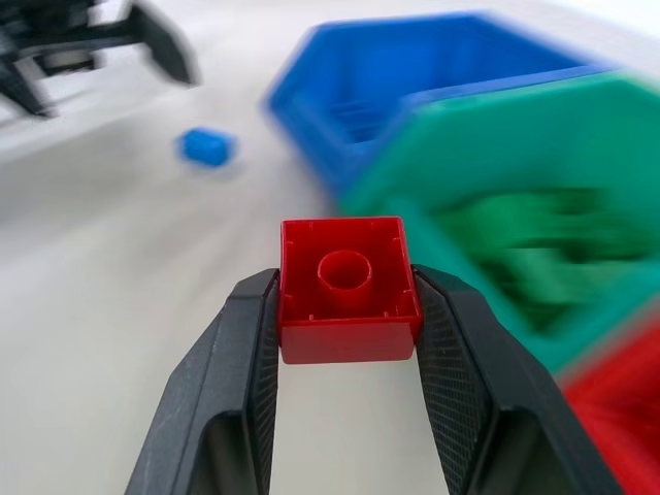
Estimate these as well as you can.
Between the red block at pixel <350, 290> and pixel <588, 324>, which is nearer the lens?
The red block at pixel <350, 290>
